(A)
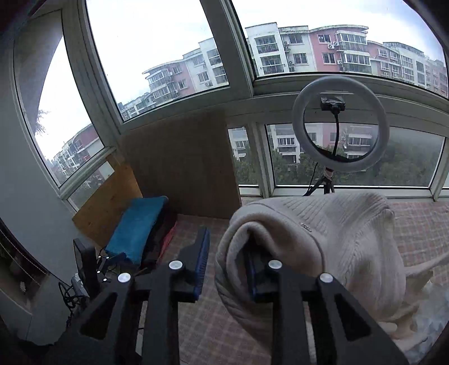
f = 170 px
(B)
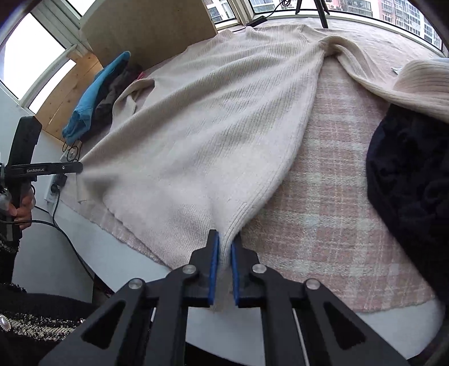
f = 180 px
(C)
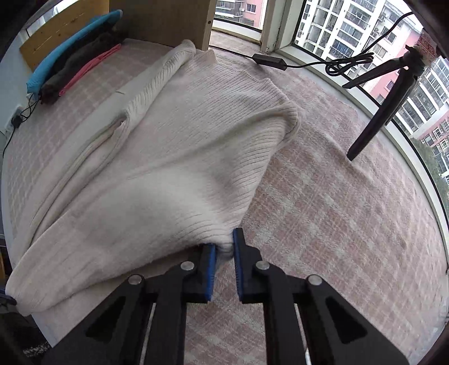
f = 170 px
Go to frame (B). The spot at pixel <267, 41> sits 11 inches from the camera.
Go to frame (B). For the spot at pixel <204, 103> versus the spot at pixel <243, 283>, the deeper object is the spot at pixel <204, 103>.
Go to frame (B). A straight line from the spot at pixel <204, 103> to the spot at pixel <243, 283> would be 9 inches long.
